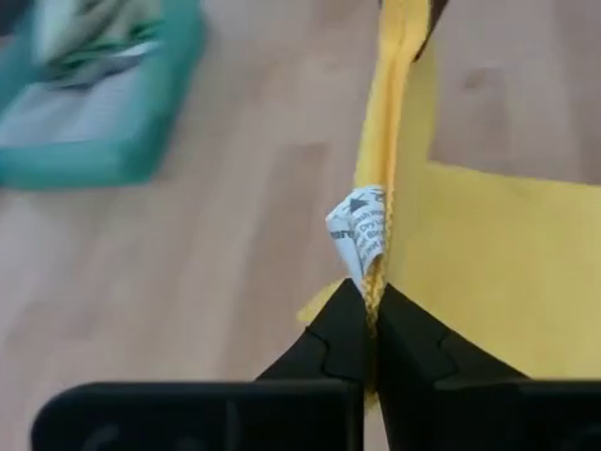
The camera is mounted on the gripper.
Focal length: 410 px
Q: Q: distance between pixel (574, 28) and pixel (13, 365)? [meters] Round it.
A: 0.52 m.
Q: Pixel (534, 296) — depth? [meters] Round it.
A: 0.24 m.
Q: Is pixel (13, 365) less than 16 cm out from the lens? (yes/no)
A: No.
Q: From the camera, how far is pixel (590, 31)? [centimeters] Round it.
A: 32 cm.
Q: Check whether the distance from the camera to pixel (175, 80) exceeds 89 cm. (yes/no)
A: No.
